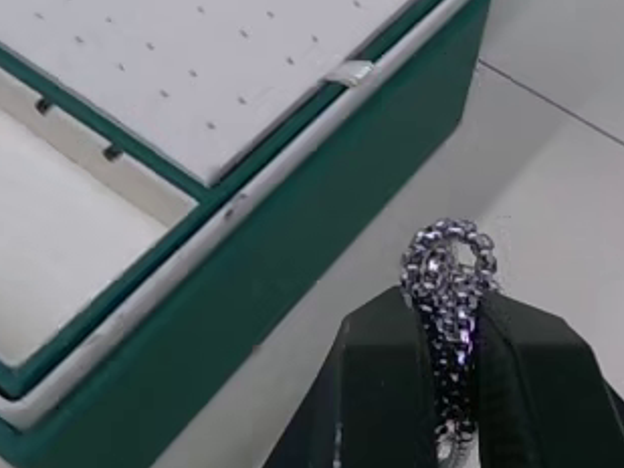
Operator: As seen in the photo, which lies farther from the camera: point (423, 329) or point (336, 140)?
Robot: point (336, 140)
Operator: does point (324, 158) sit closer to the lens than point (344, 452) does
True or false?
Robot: false
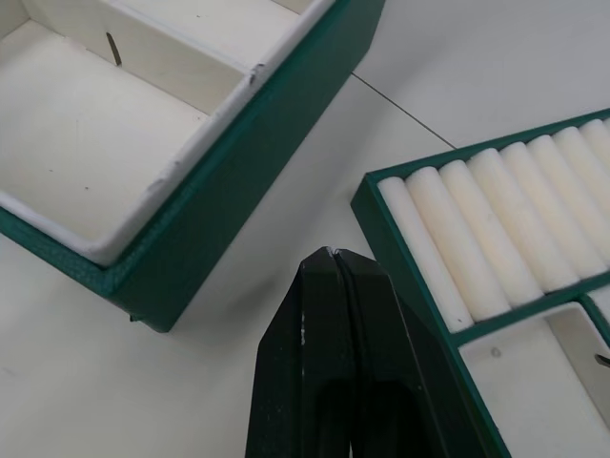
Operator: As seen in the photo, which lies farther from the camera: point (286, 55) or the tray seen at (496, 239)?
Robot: tray seen at (496, 239)
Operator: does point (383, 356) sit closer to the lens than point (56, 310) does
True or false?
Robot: true
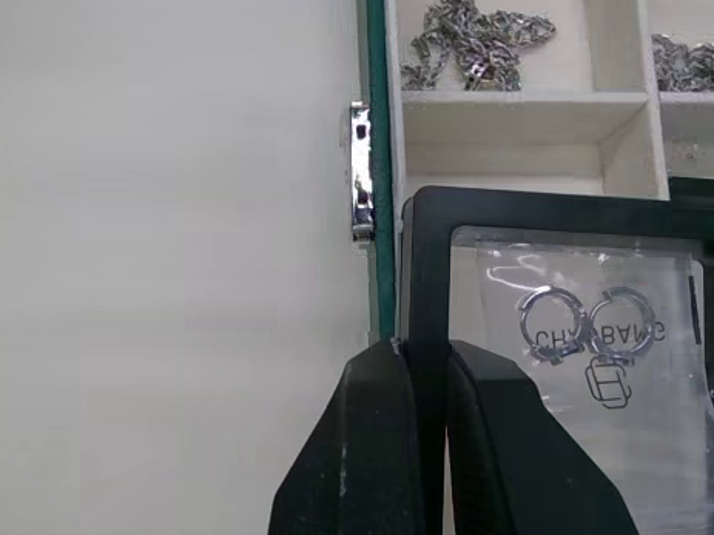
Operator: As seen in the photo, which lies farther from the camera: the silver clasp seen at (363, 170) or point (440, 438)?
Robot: silver clasp seen at (363, 170)
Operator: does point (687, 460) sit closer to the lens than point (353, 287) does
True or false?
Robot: true
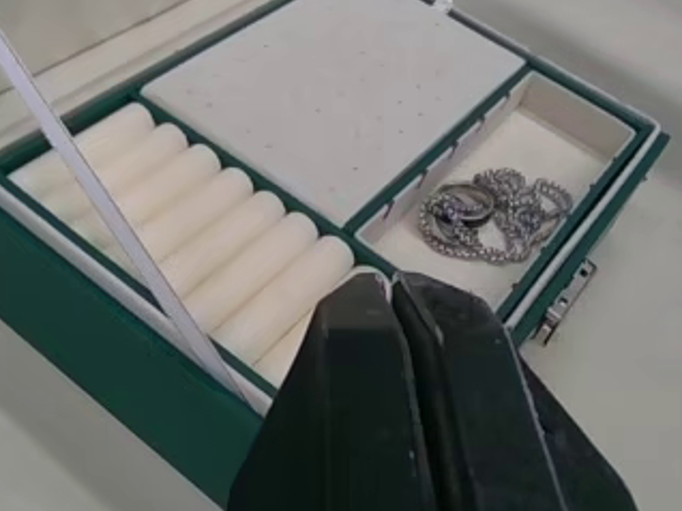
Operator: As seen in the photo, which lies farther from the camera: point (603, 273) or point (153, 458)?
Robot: point (603, 273)
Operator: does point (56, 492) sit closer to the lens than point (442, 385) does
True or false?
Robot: false
